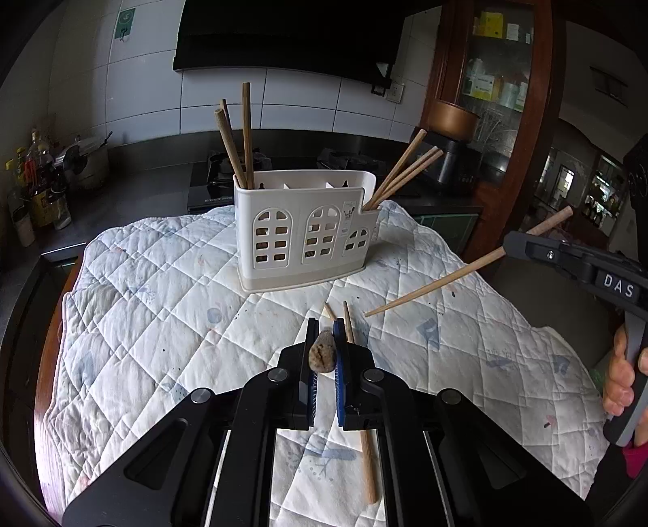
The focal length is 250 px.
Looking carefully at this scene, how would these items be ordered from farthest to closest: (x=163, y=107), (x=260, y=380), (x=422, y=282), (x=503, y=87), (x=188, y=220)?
1. (x=503, y=87)
2. (x=163, y=107)
3. (x=188, y=220)
4. (x=422, y=282)
5. (x=260, y=380)

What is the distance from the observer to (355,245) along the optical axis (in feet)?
1.176

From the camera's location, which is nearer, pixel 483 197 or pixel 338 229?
pixel 338 229

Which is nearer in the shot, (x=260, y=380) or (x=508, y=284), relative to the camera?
(x=260, y=380)

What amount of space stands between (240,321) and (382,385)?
0.795 ft

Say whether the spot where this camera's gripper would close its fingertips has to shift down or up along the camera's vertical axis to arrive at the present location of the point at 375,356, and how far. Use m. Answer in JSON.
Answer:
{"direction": "down", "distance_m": 0.074}

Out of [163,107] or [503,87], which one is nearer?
[163,107]

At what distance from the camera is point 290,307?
315mm

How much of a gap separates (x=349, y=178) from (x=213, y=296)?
0.252 metres

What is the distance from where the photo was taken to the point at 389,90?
98.3 centimetres

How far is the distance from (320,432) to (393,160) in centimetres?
129.5

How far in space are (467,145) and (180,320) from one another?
107.3cm

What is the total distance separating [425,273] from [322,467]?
35.1cm

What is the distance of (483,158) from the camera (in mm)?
972

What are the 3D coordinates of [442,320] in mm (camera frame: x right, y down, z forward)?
(169, 85, 333)

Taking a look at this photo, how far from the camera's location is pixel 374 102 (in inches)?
39.79

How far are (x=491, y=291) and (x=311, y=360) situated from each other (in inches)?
17.95

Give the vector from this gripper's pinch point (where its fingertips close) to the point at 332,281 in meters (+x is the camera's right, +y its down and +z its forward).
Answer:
(0.009, -0.007, 0.237)

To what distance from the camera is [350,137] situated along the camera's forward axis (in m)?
1.062

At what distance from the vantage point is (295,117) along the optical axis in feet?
3.045

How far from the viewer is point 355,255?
37.2 centimetres

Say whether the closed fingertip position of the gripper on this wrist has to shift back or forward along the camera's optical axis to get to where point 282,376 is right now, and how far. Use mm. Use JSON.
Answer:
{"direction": "back", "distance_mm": 52}

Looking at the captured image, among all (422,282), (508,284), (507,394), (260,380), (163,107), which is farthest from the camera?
(508,284)

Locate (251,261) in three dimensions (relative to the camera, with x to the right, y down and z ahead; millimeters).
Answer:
(-92, -1, 297)

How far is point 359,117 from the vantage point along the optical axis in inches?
40.80

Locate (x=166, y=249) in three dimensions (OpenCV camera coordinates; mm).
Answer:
(-273, -22, 361)

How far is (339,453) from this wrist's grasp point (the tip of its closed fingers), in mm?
145
